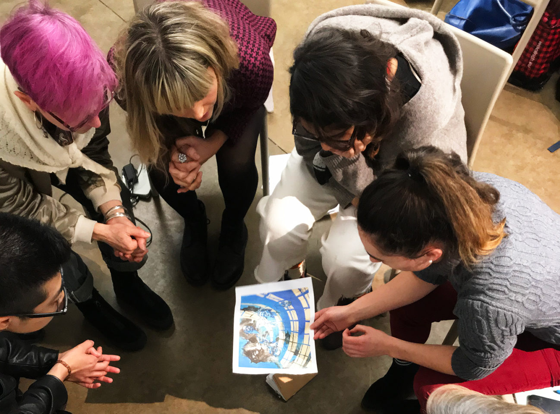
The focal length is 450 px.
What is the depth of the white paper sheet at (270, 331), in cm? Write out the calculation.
Edge pixels: (274, 281), (274, 373)
Actual size: about 28.8 cm
Size in the image = 373 - 281 = 92 px
Depth = focal length * actual size / size in the image = 450 * 28.8 / 92 = 140.9 cm
